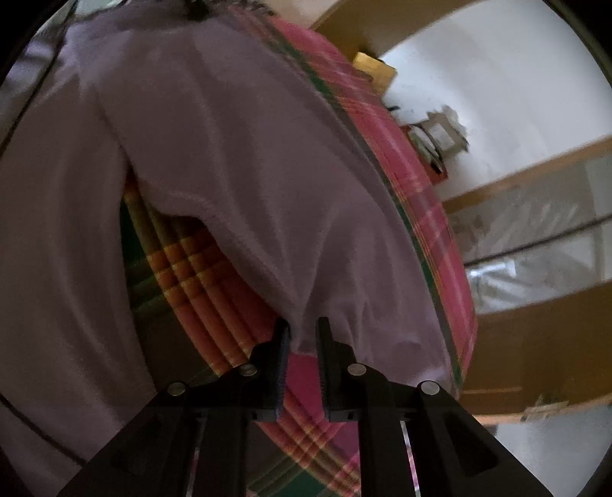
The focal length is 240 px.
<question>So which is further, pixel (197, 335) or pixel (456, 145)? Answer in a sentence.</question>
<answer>In terms of distance to the camera, between pixel (197, 335) and pixel (456, 145) the larger belongs to pixel (456, 145).</answer>
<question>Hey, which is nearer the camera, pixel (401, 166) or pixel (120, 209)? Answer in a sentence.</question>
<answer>Of the two, pixel (401, 166) and pixel (120, 209), the one nearest the camera is pixel (120, 209).</answer>
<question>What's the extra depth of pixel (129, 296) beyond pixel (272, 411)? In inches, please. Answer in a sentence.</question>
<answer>Pixel (129, 296) is farther from the camera than pixel (272, 411) by 0.9 inches.</answer>
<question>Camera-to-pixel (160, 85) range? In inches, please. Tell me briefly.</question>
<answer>Pixel (160, 85) is at a depth of 3.9 inches.</answer>
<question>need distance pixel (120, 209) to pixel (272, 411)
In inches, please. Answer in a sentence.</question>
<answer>The actual distance between pixel (120, 209) and pixel (272, 411) is close to 4.5 inches.</answer>
